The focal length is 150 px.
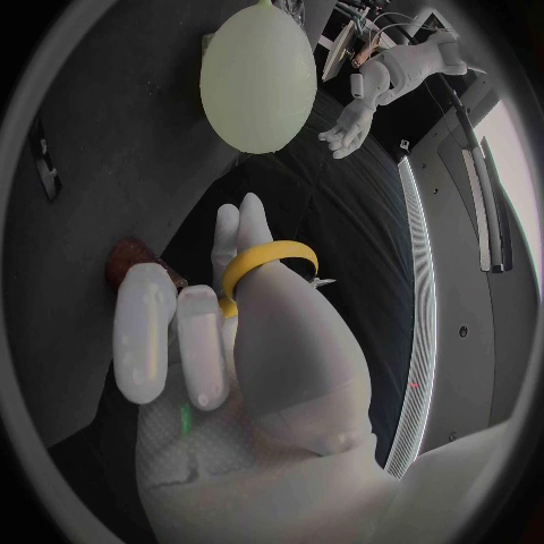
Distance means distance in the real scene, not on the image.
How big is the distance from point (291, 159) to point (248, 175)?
354mm

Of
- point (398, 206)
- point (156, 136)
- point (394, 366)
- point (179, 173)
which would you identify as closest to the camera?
point (156, 136)

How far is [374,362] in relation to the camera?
763 mm

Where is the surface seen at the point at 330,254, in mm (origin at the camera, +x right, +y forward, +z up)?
(353, 828, 69)

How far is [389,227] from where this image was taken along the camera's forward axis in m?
1.14

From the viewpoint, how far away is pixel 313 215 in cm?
86.0

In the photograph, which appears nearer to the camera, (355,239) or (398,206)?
(355,239)

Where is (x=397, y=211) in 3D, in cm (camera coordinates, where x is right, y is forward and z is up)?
(142.5, 129.2, 51.7)

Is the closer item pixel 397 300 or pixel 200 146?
pixel 200 146

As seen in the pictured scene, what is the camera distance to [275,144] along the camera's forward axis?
19.1 centimetres

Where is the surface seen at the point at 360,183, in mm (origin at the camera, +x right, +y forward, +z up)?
(835, 1150, 626)

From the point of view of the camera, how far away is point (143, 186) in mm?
166

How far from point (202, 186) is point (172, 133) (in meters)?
0.15

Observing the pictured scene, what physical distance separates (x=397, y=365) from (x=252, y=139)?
1.38 m

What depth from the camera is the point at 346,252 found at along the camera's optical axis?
87.5cm

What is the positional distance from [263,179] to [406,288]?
1393 mm

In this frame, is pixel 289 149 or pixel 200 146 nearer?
pixel 200 146

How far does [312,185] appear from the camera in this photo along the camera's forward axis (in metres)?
0.93

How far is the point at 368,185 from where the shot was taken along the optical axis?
119.2 cm

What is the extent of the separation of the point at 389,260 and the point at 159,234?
4.691 feet

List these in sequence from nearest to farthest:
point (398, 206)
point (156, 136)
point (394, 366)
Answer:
point (156, 136) < point (394, 366) < point (398, 206)

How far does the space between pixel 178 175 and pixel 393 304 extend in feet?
4.50

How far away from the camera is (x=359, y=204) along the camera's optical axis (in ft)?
3.45
